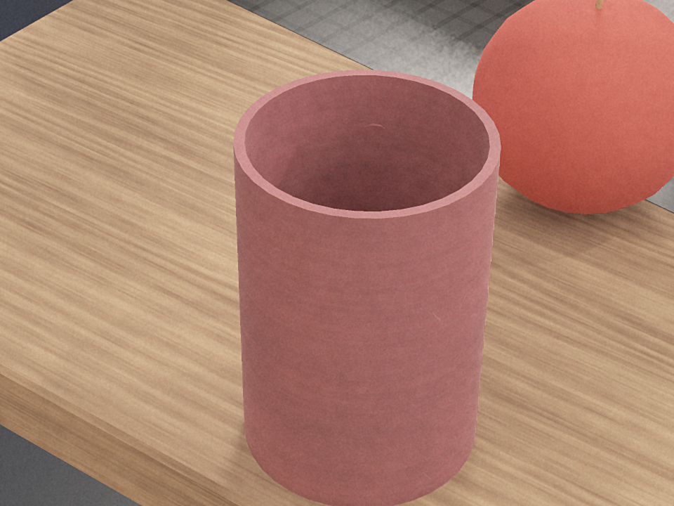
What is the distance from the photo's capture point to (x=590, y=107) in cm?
52.6

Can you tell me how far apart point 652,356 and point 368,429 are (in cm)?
12.3

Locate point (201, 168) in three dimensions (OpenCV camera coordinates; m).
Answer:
(-0.052, -0.033, 0.600)

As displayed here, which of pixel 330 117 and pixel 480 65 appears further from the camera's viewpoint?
pixel 480 65

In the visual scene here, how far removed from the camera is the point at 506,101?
0.541 m

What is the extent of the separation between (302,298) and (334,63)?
264 mm

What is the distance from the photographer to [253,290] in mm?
432

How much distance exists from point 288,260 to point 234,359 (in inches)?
4.27

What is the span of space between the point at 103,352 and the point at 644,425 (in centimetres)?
17.8

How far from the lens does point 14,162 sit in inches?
23.69

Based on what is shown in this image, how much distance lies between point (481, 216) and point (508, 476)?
9.7 cm

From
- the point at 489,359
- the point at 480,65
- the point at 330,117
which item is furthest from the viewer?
the point at 480,65

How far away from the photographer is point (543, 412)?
49.4cm

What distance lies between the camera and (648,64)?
0.530 metres

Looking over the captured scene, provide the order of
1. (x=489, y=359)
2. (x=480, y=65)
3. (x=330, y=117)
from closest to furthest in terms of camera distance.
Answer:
1. (x=330, y=117)
2. (x=489, y=359)
3. (x=480, y=65)

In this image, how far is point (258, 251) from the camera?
0.420m

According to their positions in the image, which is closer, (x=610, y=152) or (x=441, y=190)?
(x=441, y=190)

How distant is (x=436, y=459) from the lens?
1.503 ft

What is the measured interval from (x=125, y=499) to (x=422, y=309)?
51.12 inches

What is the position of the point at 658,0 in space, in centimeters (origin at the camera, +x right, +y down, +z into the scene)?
(14.7, -11.6, 70.9)

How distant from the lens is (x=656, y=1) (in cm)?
70.8

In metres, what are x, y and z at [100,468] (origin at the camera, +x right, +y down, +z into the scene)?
(-0.077, 0.070, 0.502)
